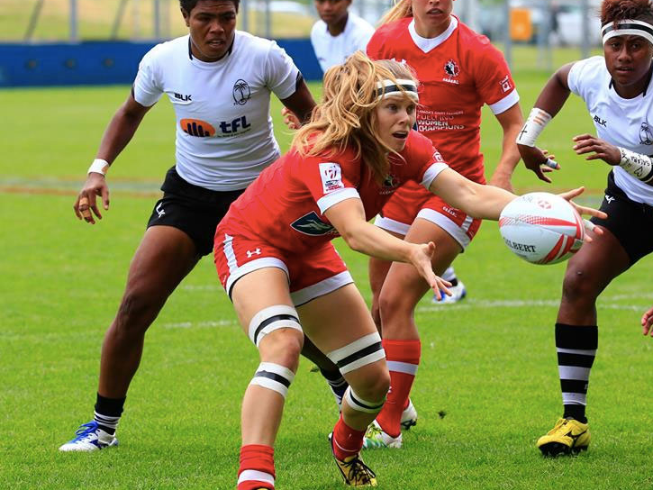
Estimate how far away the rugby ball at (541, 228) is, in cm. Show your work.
Endpoints: (499, 228), (585, 228)
Real size ≈ 34.4 cm
Size in pixels = 585 − 499 = 86 px
Focal length ≈ 2530 px
Depth = focal length × real size / size in pixels = 2530 × 34.4 / 86 = 1012.0 cm
